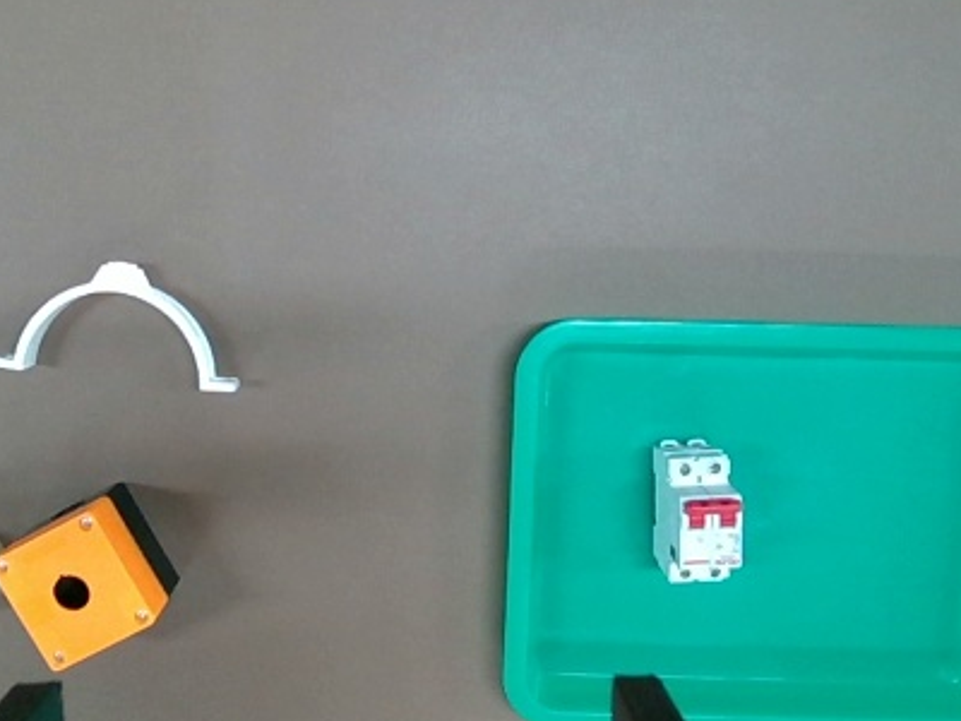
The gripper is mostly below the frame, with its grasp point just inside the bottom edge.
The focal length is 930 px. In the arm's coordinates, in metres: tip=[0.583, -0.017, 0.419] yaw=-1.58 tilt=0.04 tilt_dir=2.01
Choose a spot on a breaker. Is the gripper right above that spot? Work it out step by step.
Breaker: pixel (700, 510)
Spot straight below the gripper: (402, 361)
Offset right in the picture: about 0.169 m
Offset up in the picture: about -0.075 m
Picture right, in the arm's axes = (cos(yaw), sin(yaw)) = (cos(-1.58), sin(-1.58)) = (-0.009, -1.000)
Picture up, in the arm's axes = (-sin(yaw), cos(yaw)) = (1.000, -0.009)
Move = offset right * picture right + offset up * picture up = 0.169 * (-0.009, -1.000) + (-0.075) * (1.000, -0.009) = (-0.077, -0.168) m
Goal = tip + move = (0.583, -0.017) + (-0.077, -0.168) = (0.506, -0.185) m
Length of the move = sqrt((-0.077)^2 + (-0.168)^2) = 0.185 m
Lined up (within 0.02 m)? 0.185 >= 0.02, so no
